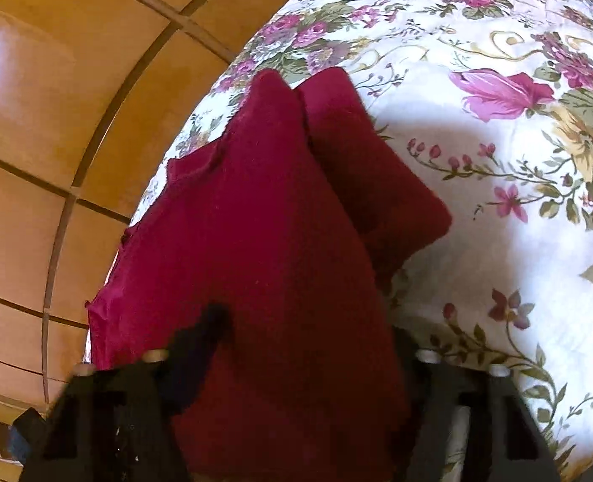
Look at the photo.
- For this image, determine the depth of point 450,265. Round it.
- Roughly 9 cm
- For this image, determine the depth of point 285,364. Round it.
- Roughly 8 cm
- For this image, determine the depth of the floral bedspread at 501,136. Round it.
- Roughly 9 cm
